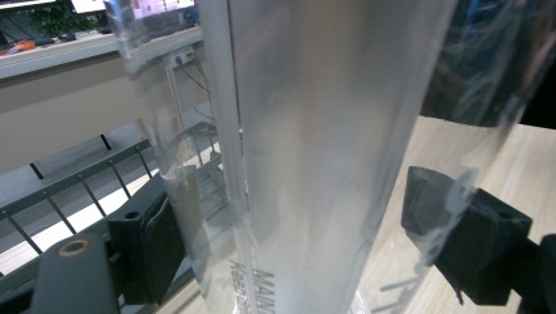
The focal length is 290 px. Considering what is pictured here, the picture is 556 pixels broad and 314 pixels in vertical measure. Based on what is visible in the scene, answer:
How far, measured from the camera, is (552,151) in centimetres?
35.8

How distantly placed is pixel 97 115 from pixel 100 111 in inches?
0.88

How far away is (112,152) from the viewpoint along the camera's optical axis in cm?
194.0

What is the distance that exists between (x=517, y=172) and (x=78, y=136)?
158.8cm

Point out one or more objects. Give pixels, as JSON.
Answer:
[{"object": "cup wall", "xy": [315, 151]}]

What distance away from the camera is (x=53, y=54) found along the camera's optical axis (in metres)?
1.173

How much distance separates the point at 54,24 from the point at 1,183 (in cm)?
112.1

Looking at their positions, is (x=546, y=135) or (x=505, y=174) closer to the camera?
(x=505, y=174)

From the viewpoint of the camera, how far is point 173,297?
0.812 feet

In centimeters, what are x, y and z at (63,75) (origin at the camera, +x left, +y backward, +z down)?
(92.8, -122.0, -35.6)

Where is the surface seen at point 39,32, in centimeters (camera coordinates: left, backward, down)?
(162.1, -192.3, -85.4)

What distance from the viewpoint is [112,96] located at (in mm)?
1376

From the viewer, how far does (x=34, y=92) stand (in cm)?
117.7

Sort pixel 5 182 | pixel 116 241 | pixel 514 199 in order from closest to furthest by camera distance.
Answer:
pixel 116 241 → pixel 514 199 → pixel 5 182

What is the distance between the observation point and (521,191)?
1.001ft

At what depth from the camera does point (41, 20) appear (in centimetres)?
190.7

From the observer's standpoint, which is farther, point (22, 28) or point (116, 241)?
point (22, 28)

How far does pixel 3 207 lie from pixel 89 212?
0.507ft
